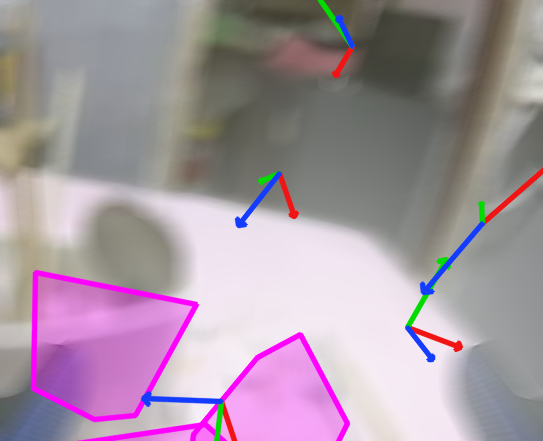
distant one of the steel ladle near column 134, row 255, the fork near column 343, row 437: the fork
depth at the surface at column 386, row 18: 161 centimetres
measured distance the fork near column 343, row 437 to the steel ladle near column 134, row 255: 19 centimetres
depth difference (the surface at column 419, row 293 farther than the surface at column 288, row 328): 12 centimetres
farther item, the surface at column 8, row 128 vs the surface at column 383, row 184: the surface at column 383, row 184
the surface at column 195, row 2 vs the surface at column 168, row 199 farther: the surface at column 195, row 2
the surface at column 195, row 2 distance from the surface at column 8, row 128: 39 centimetres
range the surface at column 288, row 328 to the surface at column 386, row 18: 155 centimetres
